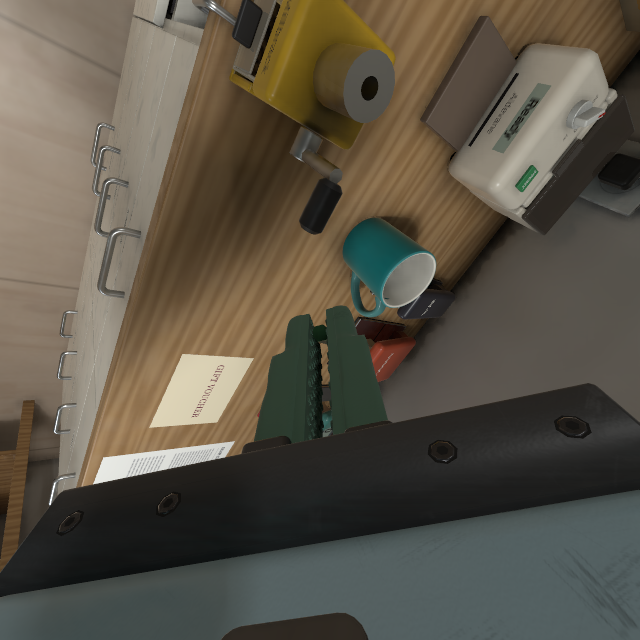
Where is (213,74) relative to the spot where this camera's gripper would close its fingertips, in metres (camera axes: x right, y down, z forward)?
(-0.085, -0.197, 0.107)

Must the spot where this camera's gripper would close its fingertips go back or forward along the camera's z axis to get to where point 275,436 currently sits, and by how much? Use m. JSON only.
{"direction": "back", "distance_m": 0.066}

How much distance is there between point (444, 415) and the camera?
6.2 centimetres

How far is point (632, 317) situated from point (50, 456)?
2.154 m

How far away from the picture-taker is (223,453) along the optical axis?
2.055 ft

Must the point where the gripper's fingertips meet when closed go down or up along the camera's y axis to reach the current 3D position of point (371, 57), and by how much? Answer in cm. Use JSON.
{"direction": "up", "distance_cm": 15.3}

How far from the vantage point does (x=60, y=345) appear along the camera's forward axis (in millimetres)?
1253

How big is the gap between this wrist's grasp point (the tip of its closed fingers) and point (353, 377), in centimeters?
5.6

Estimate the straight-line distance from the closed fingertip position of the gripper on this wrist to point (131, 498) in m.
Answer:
0.101

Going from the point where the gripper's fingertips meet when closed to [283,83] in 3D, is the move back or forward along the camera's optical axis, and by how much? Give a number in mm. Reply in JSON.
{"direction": "forward", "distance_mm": 58}

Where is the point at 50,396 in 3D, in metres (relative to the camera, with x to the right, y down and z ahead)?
(-1.119, 0.318, 1.373)

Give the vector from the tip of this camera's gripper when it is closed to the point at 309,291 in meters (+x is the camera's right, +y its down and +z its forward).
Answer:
(-0.016, -0.044, 0.307)

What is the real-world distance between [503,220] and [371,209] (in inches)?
11.53

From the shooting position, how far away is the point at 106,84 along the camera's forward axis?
0.861 m

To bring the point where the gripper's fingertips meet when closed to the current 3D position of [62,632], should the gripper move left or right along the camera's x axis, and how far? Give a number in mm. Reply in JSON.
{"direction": "left", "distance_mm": 37}

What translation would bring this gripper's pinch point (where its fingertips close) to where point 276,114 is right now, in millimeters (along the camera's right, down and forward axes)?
(-41, -190, 146)

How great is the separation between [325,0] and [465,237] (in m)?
0.430

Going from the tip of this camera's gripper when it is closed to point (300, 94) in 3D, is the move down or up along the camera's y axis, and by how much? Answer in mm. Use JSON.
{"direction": "up", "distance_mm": 153}

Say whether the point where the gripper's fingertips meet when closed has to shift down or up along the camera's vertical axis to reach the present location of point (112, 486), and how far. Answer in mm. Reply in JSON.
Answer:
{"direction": "down", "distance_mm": 31}

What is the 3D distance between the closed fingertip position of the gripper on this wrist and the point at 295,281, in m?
0.291
